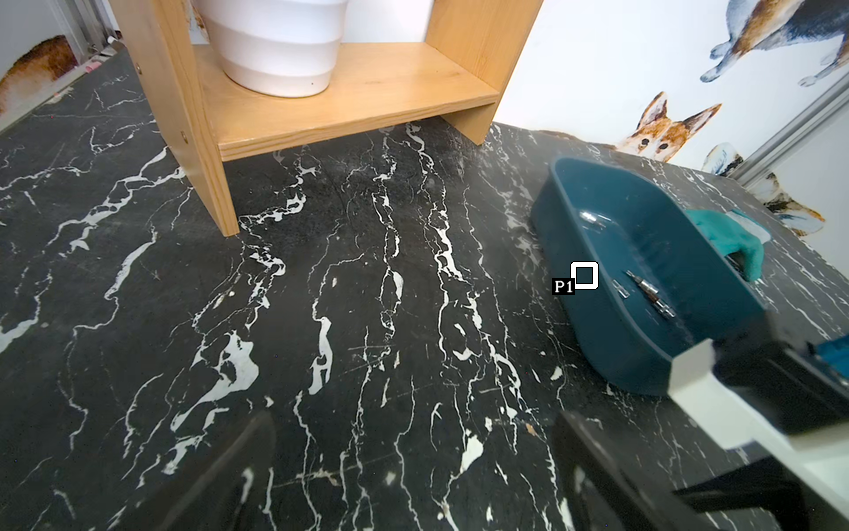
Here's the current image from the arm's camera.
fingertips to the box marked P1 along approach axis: 15.8 centimeters.
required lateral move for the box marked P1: Right.
